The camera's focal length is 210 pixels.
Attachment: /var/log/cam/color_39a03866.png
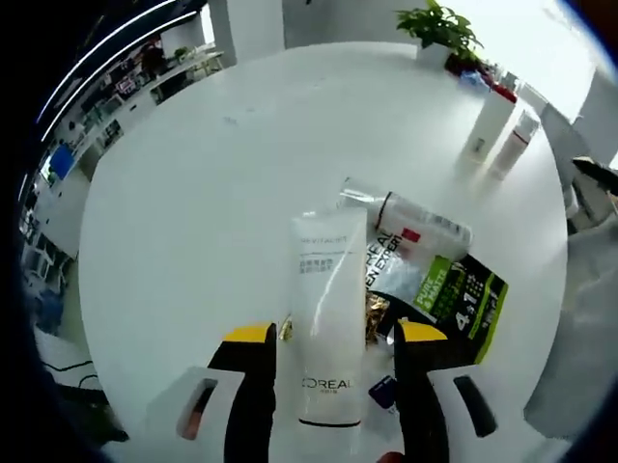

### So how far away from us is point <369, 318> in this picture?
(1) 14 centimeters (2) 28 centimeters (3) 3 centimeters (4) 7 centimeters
1

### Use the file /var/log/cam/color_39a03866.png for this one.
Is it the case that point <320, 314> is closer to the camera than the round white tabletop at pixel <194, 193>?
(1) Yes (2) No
1

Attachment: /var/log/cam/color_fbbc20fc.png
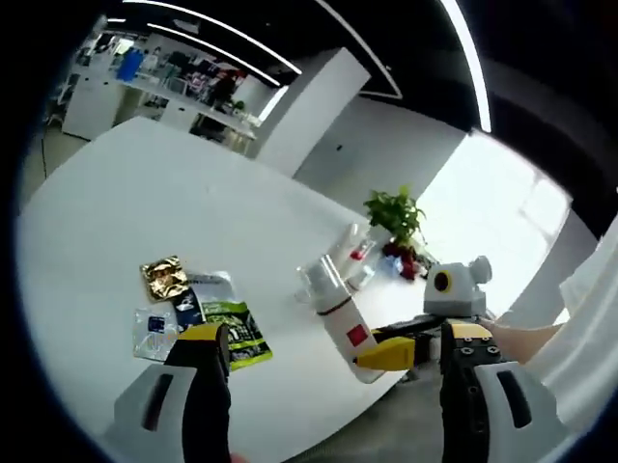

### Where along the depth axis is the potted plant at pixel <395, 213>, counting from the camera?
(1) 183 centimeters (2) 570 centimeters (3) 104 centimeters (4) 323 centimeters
3

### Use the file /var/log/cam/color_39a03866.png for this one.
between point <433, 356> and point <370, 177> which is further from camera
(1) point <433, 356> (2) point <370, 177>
2

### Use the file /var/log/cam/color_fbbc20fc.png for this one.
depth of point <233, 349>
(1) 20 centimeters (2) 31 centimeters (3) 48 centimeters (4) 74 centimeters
1

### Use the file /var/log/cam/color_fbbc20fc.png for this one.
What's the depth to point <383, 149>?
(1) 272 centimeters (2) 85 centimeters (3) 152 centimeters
1

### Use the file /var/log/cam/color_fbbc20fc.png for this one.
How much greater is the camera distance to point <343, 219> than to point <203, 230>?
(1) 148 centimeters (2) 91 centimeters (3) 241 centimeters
2

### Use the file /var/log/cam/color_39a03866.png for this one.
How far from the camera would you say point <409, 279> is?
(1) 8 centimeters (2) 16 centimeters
2

